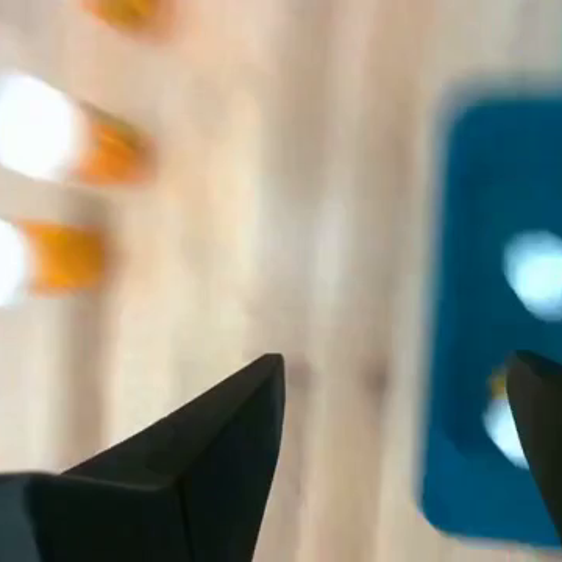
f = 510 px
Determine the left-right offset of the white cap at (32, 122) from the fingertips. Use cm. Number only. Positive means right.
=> -15.5
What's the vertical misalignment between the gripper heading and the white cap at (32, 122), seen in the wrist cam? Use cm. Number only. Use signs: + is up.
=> +4.7
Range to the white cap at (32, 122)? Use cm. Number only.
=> 22.9
